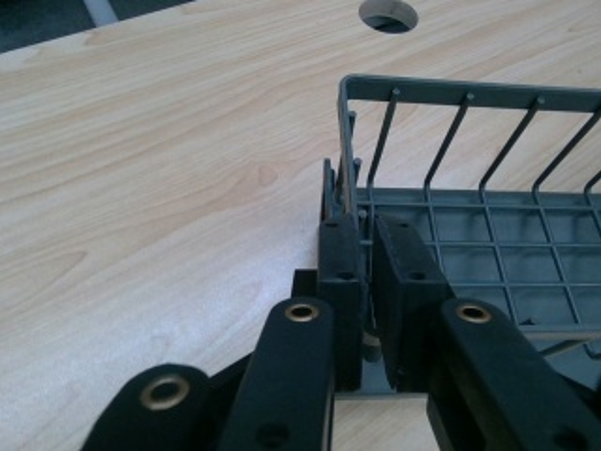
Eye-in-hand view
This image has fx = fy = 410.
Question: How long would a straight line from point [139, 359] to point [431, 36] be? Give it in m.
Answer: about 0.308 meters

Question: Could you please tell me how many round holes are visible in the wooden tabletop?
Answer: One hole

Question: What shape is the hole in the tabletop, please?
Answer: Round

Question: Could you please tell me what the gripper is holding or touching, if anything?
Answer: The gripper's fingers are closed around the side of a dark wire basket.

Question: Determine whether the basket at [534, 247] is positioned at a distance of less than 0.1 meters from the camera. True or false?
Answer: false

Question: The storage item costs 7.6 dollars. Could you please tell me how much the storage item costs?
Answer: 7.6 dollars

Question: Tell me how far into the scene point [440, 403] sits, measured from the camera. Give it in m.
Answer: about 0.071 meters

